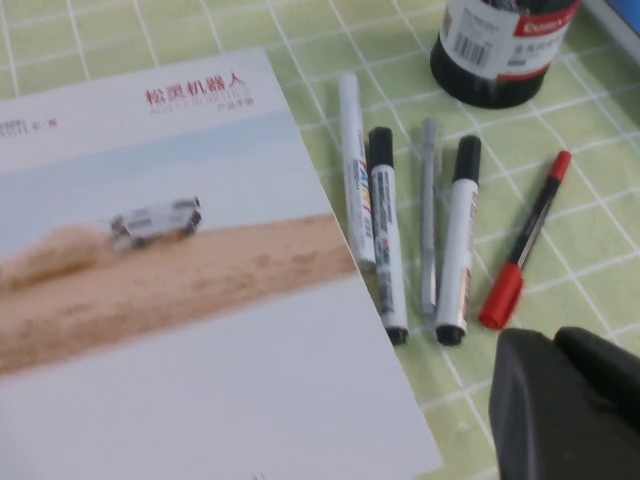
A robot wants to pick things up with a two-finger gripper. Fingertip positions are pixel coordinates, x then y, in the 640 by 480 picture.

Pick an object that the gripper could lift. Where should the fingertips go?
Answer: [[410, 227], [488, 241]]

